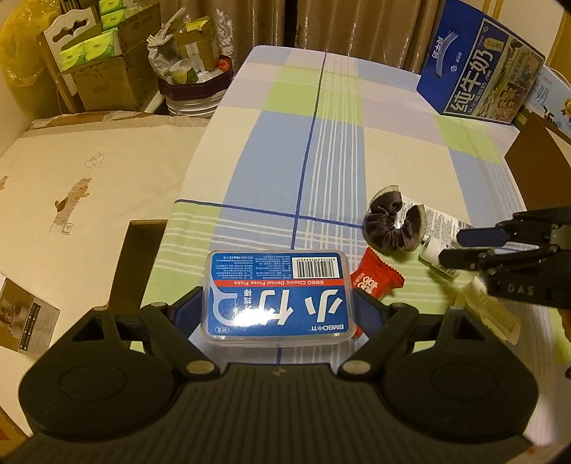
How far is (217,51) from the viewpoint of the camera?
841 millimetres

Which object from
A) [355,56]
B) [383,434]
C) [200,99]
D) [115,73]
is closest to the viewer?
[383,434]

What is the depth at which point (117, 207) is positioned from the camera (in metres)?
0.583

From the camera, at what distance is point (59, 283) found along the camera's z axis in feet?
1.516

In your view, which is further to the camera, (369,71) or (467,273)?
(369,71)

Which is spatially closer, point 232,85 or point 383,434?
point 383,434

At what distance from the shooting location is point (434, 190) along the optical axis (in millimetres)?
293

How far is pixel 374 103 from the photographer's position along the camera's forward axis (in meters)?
0.387

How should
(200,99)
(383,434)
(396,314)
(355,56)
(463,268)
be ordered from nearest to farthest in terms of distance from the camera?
(383,434) → (396,314) → (463,268) → (200,99) → (355,56)

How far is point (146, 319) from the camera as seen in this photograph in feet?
0.273

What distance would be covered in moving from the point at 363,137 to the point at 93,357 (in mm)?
361

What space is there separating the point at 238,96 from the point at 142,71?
2.353 ft

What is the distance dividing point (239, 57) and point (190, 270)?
1507 millimetres

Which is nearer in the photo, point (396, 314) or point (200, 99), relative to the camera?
point (396, 314)

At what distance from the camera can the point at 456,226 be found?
24.7 cm

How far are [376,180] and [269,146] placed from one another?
5.19 inches

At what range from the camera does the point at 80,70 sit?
2.013ft

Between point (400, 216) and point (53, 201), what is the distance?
0.857 meters

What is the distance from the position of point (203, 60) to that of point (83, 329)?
3.194 ft

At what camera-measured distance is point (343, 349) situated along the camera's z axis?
7.47 inches

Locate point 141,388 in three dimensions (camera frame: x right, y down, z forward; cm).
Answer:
(-3.2, 3.7, 4.8)

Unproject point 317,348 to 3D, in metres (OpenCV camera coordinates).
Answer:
(0.030, 0.093, 0.192)

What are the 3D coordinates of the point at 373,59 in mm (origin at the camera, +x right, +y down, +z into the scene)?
(515, -922, 1186)
